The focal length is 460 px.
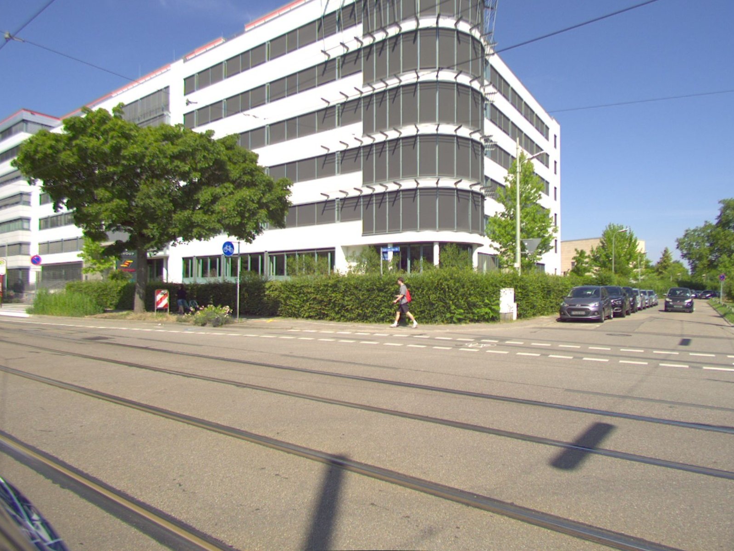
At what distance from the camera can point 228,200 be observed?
1908 centimetres

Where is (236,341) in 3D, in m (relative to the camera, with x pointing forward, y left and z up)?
(12.95, 3.64, -1.79)

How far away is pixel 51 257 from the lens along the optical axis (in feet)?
187

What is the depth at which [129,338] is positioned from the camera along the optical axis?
14357 mm

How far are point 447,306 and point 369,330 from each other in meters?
3.40

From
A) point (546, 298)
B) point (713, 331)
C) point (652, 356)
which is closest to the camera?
point (652, 356)

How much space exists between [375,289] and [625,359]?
33.2 ft

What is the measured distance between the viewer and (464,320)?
17.8m

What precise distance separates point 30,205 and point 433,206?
189 ft

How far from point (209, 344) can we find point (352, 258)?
13.4m

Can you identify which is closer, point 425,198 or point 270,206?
point 270,206

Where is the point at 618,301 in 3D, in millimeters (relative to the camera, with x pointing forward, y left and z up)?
(21341, -11904, -1190)

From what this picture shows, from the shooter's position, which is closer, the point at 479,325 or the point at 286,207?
the point at 479,325

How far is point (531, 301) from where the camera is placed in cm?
2001

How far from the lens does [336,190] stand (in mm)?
30219

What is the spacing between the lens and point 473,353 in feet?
33.9

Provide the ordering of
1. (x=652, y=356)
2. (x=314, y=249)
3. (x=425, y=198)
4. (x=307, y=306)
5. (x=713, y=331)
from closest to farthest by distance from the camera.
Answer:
1. (x=652, y=356)
2. (x=713, y=331)
3. (x=307, y=306)
4. (x=425, y=198)
5. (x=314, y=249)

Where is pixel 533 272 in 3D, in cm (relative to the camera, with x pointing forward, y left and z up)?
(2221, -819, 15)

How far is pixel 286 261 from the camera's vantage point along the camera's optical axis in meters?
33.0

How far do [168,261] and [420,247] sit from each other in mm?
25580

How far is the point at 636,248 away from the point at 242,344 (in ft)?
259

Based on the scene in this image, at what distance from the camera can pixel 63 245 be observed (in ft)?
182

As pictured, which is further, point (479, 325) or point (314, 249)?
point (314, 249)
